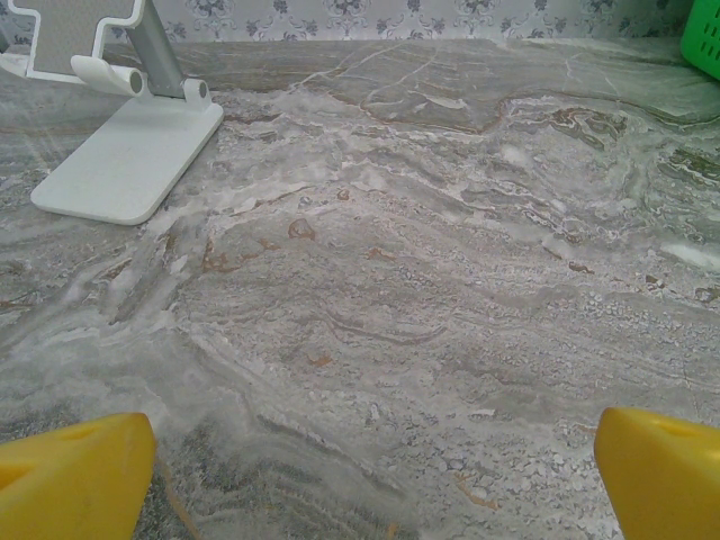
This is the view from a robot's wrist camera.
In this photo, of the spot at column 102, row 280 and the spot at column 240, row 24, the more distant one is the spot at column 240, row 24.
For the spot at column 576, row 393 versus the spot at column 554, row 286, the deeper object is the spot at column 554, row 286.
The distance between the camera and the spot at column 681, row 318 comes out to 19.5 centimeters.
